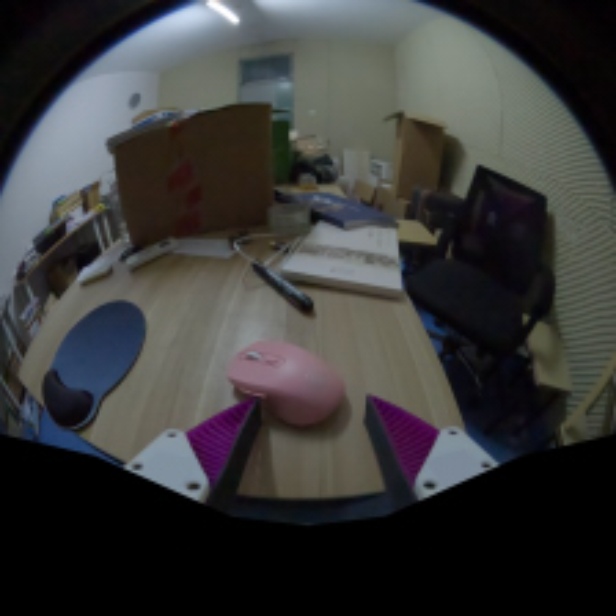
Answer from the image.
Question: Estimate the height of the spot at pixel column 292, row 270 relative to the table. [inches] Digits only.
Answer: 0.7

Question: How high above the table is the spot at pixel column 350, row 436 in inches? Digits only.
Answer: 0.0

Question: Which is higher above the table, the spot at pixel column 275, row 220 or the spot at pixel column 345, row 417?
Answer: spot at pixel column 275, row 220

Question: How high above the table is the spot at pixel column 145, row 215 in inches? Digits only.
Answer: 3.3

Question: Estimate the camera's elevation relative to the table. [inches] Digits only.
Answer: 7.7

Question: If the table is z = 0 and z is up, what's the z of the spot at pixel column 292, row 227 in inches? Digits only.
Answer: 0.8

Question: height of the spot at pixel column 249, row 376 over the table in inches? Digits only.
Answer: 1.1

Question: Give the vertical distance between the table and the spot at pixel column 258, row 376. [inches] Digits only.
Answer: 1.2

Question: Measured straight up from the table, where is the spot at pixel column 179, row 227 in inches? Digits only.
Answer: 1.1

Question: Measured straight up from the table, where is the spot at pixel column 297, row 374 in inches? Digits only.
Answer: 1.3

